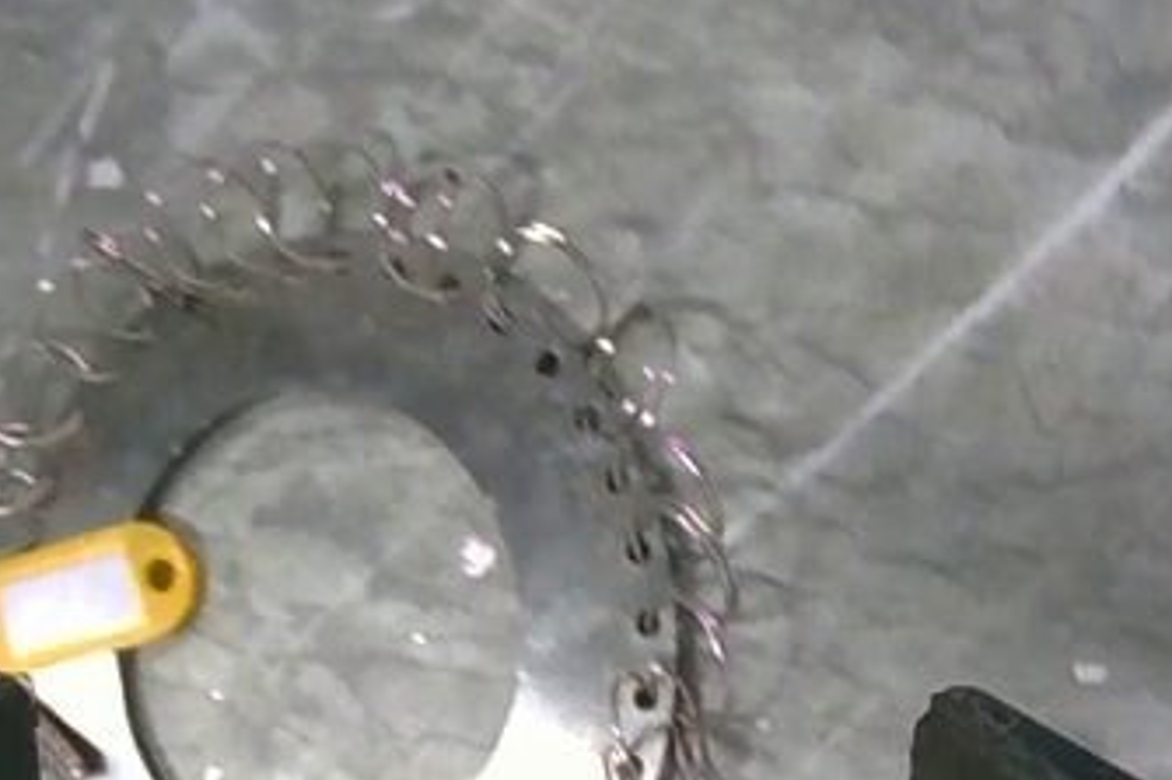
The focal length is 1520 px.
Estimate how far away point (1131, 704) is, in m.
0.208
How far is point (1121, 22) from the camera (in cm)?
21.2
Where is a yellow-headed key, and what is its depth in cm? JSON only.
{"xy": [96, 592], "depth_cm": 28.2}
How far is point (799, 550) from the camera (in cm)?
23.0
